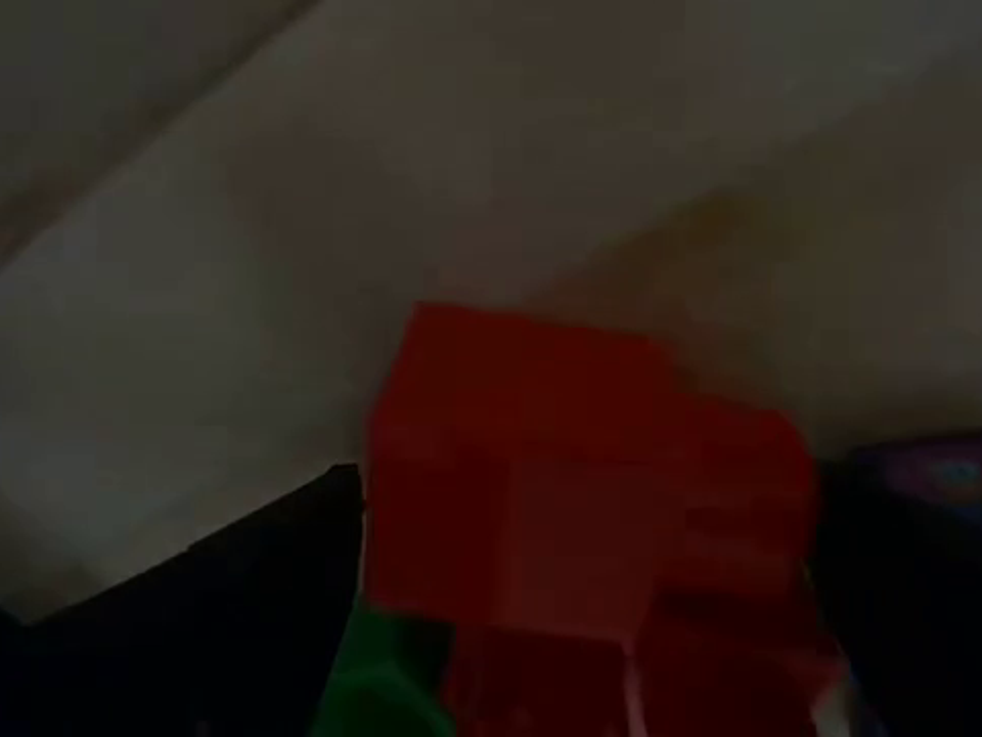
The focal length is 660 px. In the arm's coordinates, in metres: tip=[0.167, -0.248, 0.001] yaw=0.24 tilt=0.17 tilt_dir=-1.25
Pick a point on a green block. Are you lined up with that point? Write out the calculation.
Green block: pixel (379, 686)
Going straight down, the gripper lands at: (587, 489)
Error right in the picture ≈ -0.034 m
Error up in the picture ≈ -0.026 m
Picture right, in the arm's axes = (cos(yaw), sin(yaw)) = (cos(0.24), sin(0.24)) = (0.971, 0.238)
Picture up, in the arm's axes = (-sin(yaw), cos(yaw)) = (-0.238, 0.971)
Move = error right × picture right + error up × picture up = -0.034 × (0.971, 0.238) + (-0.026) × (-0.238, 0.971) = (-0.027, -0.033) m
Target = tip + move = (0.167, -0.248) + (-0.027, -0.033) = (0.140, -0.281) m
Distance to move = √((-0.027)² + (-0.033)²) = 0.043 m
Lined up (within 0.02 m)? 0.043 ≥ 0.02, so no
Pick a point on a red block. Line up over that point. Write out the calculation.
Red block: pixel (582, 492)
Going straight down, the gripper lands at: (587, 489)
Error right in the picture ≈ -0.003 m
Error up in the picture ≈ 0.018 m
Picture right, in the arm's axes = (cos(yaw), sin(yaw)) = (cos(0.24), sin(0.24)) = (0.971, 0.238)
Picture up, in the arm's axes = (-sin(yaw), cos(yaw)) = (-0.238, 0.971)
Move = error right × picture right + error up × picture up = -0.003 × (0.971, 0.238) + 0.018 × (-0.238, 0.971) = (-0.007, 0.017) m
Target = tip + move = (0.167, -0.248) + (-0.007, 0.017) = (0.160, -0.231) m
Distance to move = √((-0.007)² + 0.017²) = 0.018 m
Lined up already (within 0.02 m)? 0.018 < 0.02, so yes
